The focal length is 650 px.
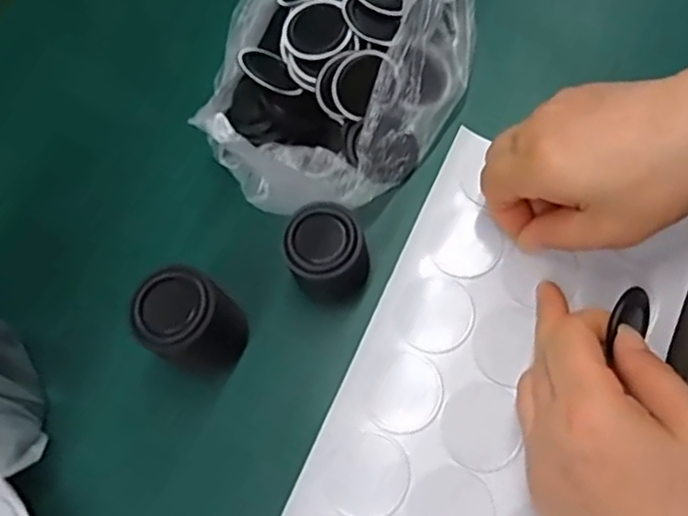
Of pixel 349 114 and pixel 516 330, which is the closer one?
pixel 516 330

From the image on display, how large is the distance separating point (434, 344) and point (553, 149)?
0.113 m

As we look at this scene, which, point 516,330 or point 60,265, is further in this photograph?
point 60,265

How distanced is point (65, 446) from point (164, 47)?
25.1 cm

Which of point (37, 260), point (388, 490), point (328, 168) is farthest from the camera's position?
point (37, 260)

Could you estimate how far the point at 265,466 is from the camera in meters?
0.403

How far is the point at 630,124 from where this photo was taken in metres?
0.263

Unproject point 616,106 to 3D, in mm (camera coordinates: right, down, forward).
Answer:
(119, -66, 271)

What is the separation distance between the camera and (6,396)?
1.021 ft

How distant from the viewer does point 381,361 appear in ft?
1.072

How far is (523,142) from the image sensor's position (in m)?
0.288

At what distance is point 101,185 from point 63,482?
17.8 centimetres

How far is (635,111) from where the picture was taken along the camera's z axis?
10.46 inches

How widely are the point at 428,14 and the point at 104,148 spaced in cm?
22.4

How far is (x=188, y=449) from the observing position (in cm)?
38.4

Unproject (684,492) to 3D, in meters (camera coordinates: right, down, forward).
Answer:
(0.122, 0.084, 0.230)

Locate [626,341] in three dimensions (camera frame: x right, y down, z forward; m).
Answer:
(0.126, 0.037, 0.283)

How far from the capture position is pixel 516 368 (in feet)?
1.047

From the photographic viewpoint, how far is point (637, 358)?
27.2cm

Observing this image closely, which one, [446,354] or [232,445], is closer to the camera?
[446,354]

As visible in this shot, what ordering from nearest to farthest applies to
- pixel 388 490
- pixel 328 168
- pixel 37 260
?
pixel 388 490, pixel 328 168, pixel 37 260

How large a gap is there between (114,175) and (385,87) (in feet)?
0.629
